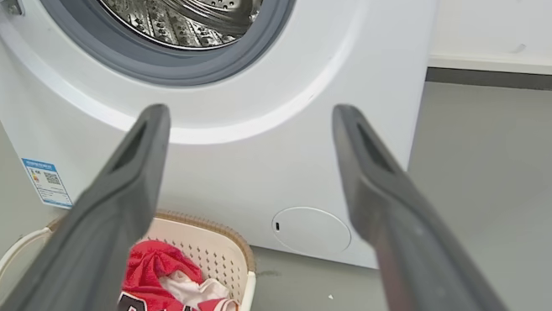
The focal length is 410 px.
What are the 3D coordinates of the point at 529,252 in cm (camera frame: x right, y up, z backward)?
(39.4, -14.9, -70.1)

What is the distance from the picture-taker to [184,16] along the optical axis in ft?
2.724

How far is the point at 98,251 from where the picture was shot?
0.241ft

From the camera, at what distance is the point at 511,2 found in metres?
0.902

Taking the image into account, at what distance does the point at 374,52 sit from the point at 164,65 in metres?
0.258

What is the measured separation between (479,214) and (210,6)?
0.638 meters

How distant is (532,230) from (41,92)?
2.613 feet

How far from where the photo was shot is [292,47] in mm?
448

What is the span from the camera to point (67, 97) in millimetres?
552

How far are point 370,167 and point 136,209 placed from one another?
0.050m

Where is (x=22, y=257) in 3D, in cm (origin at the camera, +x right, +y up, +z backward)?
(-32.5, -13.1, -52.7)

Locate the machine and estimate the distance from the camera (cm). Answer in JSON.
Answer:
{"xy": [231, 131], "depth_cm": 53.4}

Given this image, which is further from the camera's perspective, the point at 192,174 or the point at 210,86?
the point at 192,174

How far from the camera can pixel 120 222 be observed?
0.081 meters

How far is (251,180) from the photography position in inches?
22.62

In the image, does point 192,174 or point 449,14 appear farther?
point 449,14

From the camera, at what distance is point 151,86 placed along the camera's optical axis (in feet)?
1.725

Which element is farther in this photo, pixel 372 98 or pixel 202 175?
pixel 202 175
